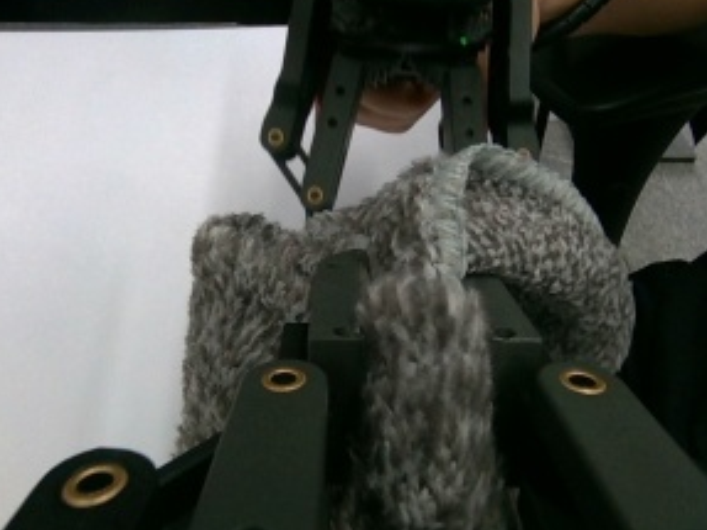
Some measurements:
Question: which one closer to camera, the spot at (153,378) or the spot at (84,181)?
Answer: the spot at (153,378)

Question: which one closer to camera, the spot at (114,400) or the spot at (220,33)?
Answer: the spot at (114,400)

Question: which one closer to camera, the spot at (540,57) or the spot at (306,45)?
Answer: the spot at (306,45)

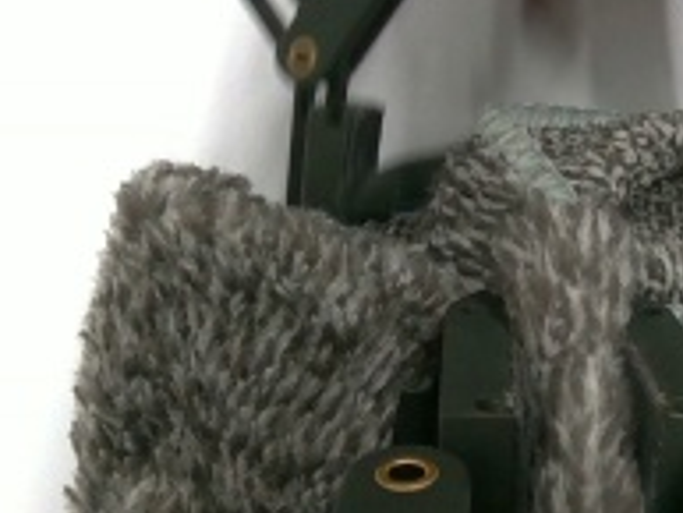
Question: which one closer to camera, the spot at (245,252) or the spot at (274,132)?
Answer: the spot at (245,252)

Question: which one closer to camera, the spot at (670,288) or the spot at (40,245)?
Answer: the spot at (670,288)

Question: which one closer to camera, the spot at (667,433) or the spot at (433,320)?
Answer: the spot at (667,433)

